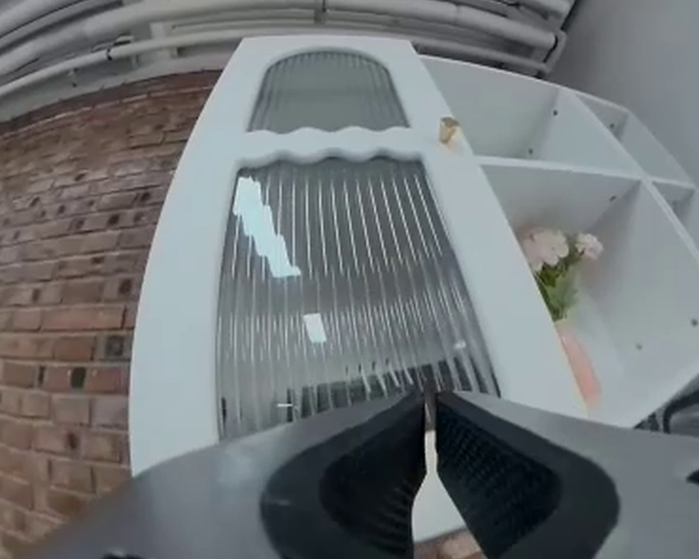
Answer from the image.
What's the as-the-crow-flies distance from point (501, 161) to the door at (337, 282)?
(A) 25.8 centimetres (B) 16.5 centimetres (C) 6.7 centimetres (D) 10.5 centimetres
A

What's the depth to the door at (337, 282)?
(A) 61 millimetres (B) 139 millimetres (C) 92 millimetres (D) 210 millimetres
D

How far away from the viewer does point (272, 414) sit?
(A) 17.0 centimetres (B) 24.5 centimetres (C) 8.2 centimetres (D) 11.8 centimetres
A

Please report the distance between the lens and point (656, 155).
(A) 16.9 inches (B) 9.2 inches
A

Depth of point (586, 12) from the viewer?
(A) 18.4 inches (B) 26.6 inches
B

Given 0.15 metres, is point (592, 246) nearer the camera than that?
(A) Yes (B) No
B

